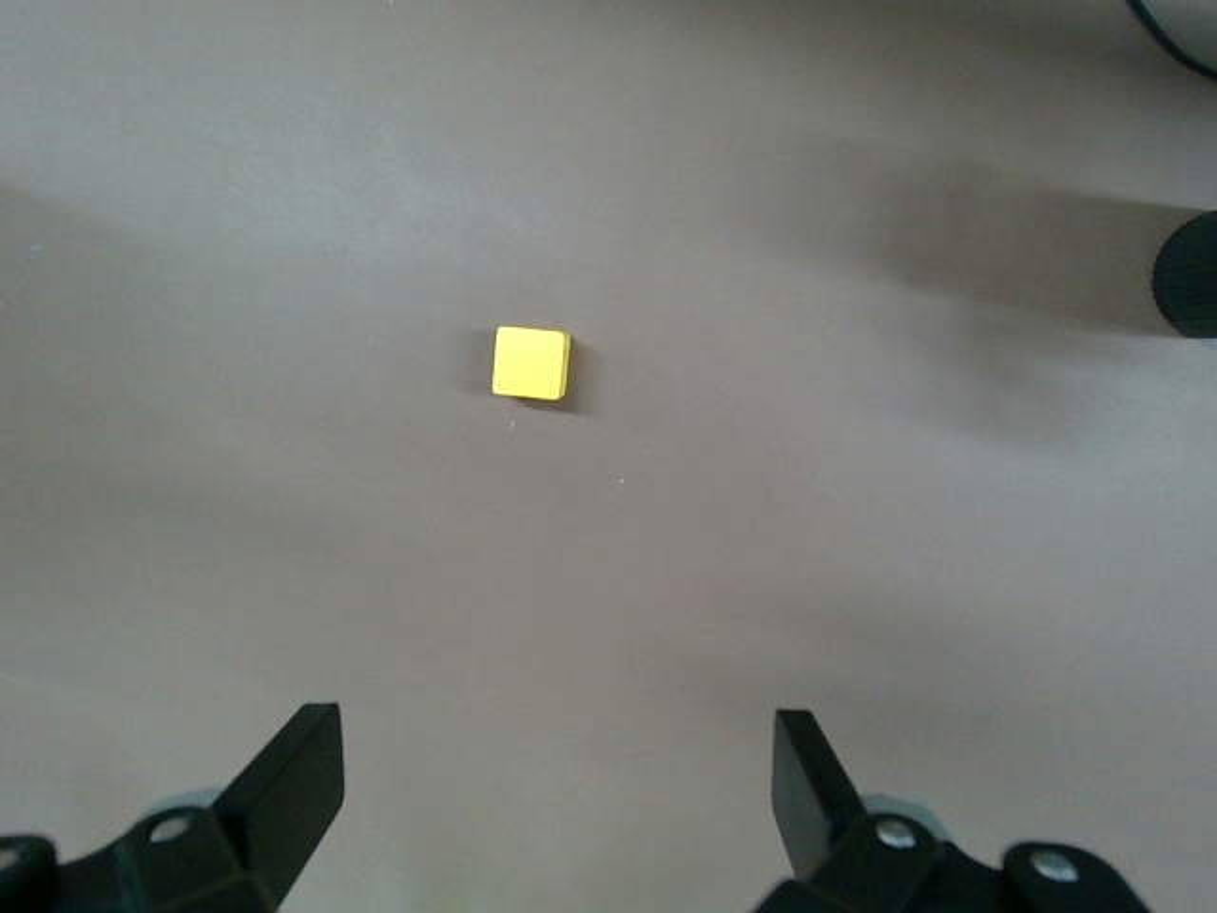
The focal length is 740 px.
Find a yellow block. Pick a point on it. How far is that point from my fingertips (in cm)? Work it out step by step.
Where the fingertips would meet: pixel (564, 727), depth ~ 16.4 cm
Yellow block: pixel (529, 356), depth ~ 53.5 cm
Ahead = object depth - fingertip depth = 53.5 - 16.4 = 37.1 cm
Right of the fingertips ~ -5.0 cm
Down from the fingertips ~ -13.4 cm
Total distance = sqrt(ahead**2 + right**2 + down**2) = sqrt(37.1**2 + (-5.0)**2 + (-13.4)**2) = 39.8 cm
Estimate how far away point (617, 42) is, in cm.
55.1
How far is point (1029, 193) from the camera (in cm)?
55.6
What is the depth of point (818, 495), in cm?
59.3
